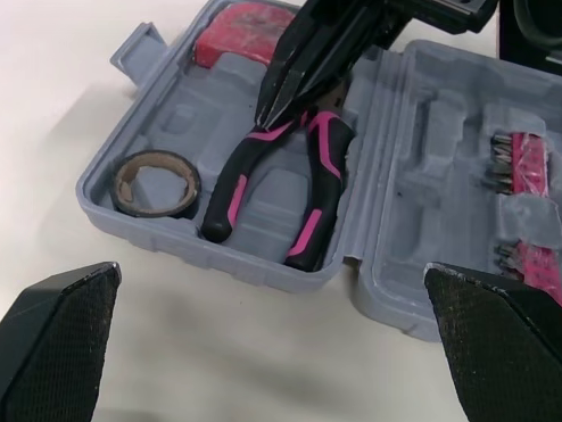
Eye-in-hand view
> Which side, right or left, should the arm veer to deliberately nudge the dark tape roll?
Left.
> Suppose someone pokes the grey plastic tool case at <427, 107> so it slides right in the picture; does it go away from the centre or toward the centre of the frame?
Away from the centre.
